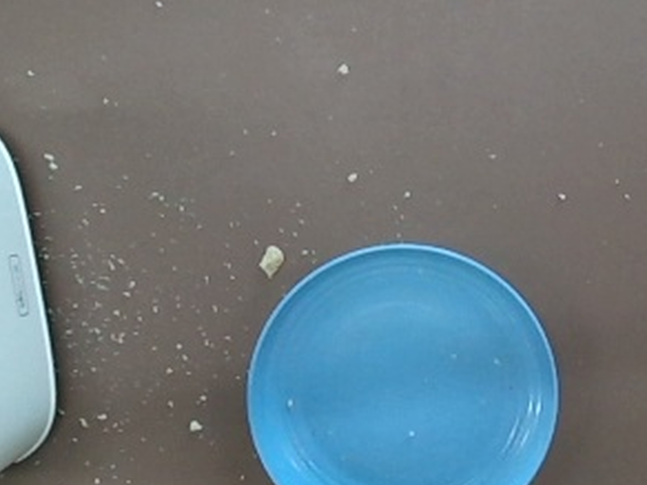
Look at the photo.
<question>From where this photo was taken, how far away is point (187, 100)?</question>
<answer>Point (187, 100) sits about 564 mm away.</answer>
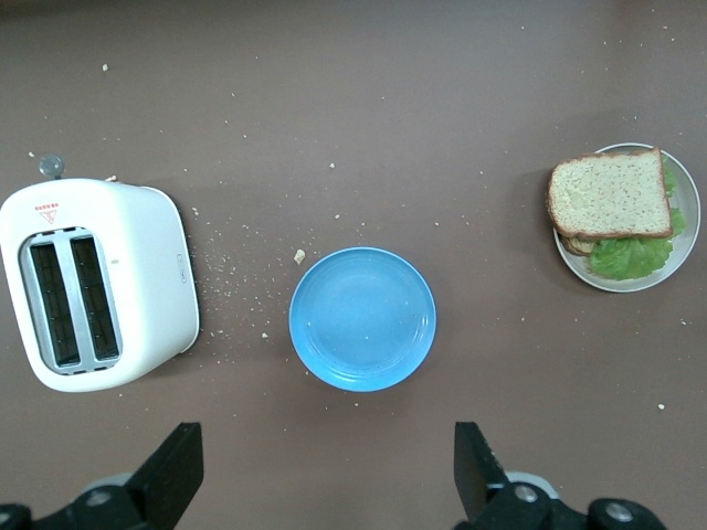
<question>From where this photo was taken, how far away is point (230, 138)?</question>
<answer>Point (230, 138) sits about 576 mm away.</answer>
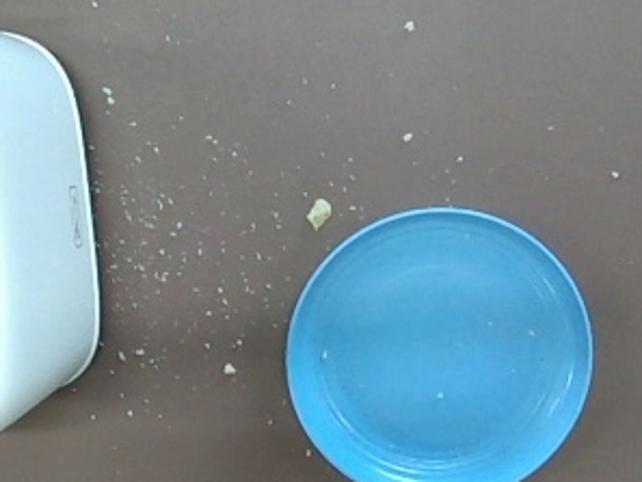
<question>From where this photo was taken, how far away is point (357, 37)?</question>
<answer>Point (357, 37) sits about 540 mm away.</answer>
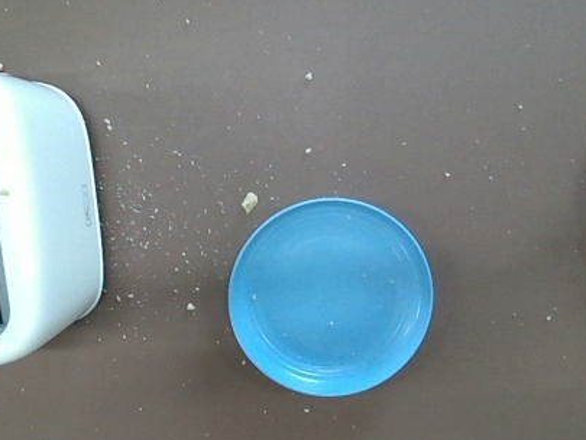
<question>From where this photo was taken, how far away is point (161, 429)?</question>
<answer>Point (161, 429) sits about 574 mm away.</answer>
